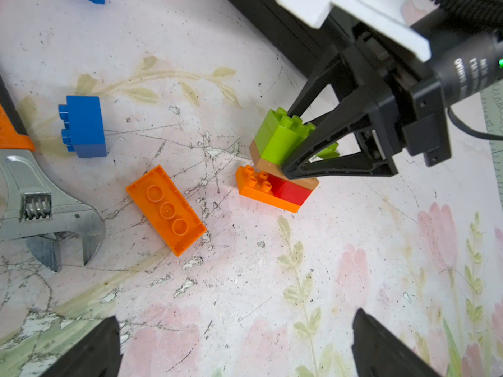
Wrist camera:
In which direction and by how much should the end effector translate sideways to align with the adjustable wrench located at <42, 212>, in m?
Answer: 0.127 m to the left
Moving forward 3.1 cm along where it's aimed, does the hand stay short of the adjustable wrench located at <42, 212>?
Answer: yes
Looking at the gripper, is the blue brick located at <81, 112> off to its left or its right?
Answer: left
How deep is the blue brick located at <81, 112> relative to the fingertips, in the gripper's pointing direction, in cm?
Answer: ~10.3 cm
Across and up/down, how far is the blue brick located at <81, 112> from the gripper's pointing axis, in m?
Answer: 0.103 m to the left, 0.061 m up
